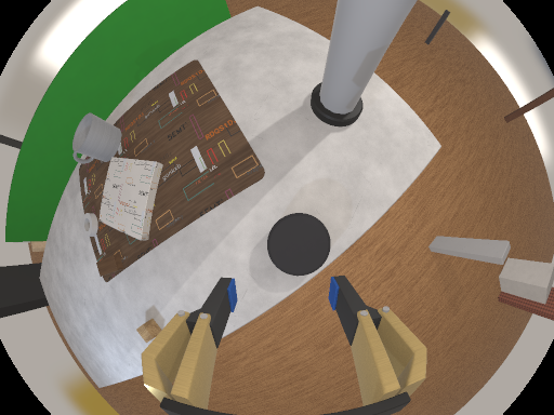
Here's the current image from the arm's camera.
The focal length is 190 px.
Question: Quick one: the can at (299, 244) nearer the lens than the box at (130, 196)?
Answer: Yes.

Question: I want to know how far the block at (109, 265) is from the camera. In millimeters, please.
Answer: 281 mm.

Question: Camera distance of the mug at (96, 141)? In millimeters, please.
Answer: 254 mm.

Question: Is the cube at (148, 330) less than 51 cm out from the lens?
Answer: Yes.

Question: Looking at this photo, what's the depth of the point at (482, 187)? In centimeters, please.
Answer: 95 cm.

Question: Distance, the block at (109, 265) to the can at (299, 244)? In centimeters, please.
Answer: 39 cm.

